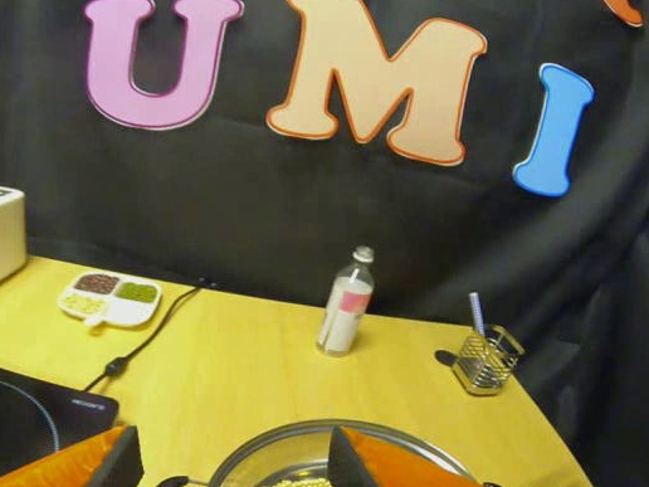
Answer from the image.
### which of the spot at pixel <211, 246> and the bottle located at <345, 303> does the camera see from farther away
I think the spot at pixel <211, 246>.

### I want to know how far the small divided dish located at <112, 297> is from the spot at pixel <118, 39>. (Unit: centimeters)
I get 52.1cm.

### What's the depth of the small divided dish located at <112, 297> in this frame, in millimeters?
Around 560mm.

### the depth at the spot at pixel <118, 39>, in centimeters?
I'd estimate 56.8cm.

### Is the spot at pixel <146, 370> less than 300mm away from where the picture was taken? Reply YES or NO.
NO.

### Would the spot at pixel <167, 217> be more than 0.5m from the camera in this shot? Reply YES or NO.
YES.

